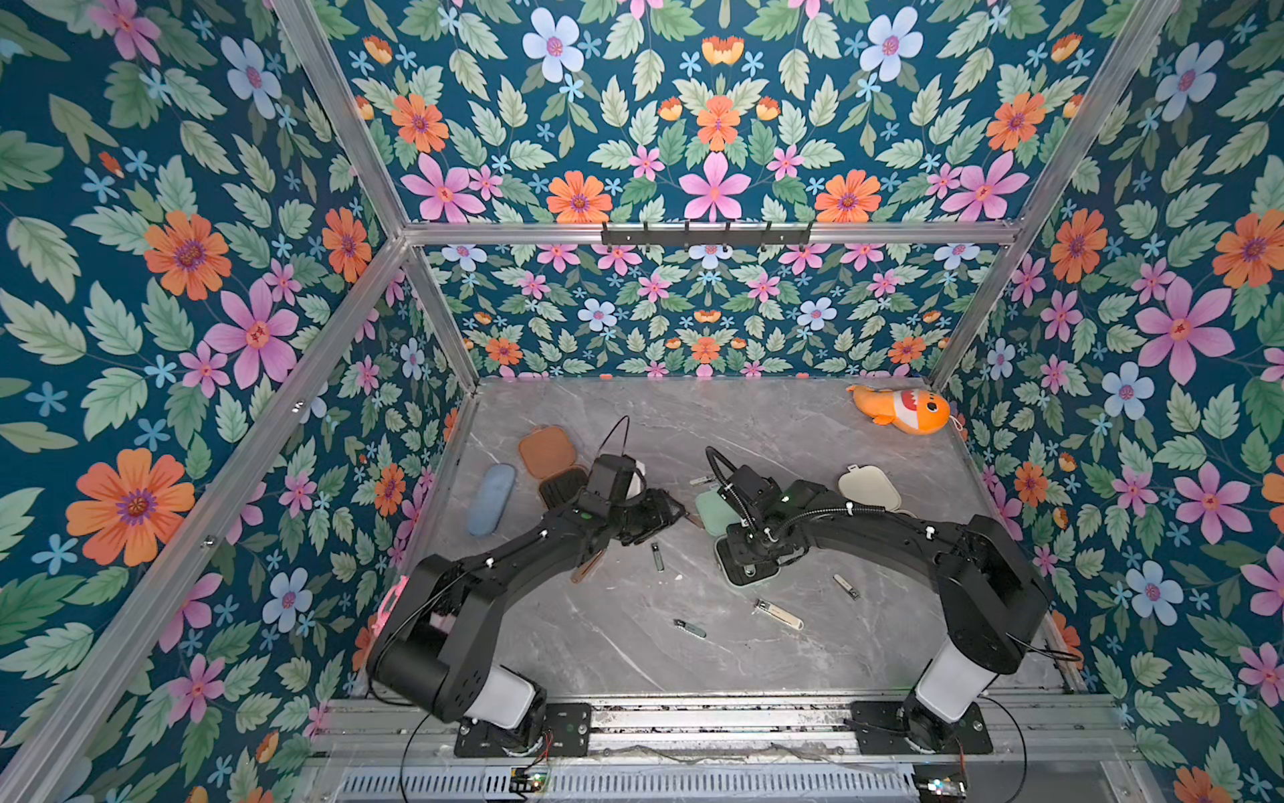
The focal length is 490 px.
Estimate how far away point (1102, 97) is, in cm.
76.2
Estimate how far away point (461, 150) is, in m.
0.839
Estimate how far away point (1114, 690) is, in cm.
78.1
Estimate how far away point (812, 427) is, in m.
1.143
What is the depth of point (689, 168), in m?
0.868
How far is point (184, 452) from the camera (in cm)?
56.4
